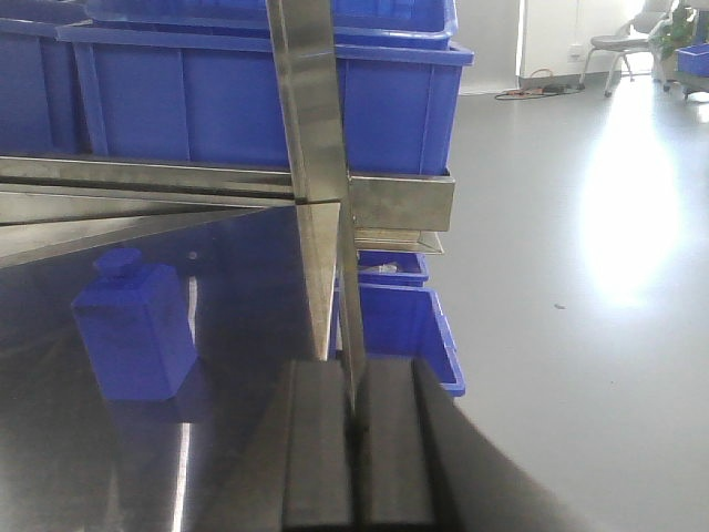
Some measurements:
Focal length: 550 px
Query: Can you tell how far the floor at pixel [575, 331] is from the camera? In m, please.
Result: ~1.705 metres
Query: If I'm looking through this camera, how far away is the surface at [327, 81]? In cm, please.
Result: ~57.9 centimetres
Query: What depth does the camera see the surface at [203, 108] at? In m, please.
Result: ~0.653 metres
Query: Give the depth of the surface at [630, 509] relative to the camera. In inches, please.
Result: ~44.4 inches
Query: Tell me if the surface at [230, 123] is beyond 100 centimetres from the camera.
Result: No
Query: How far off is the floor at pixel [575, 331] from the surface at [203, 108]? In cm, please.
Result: ~142.1 centimetres
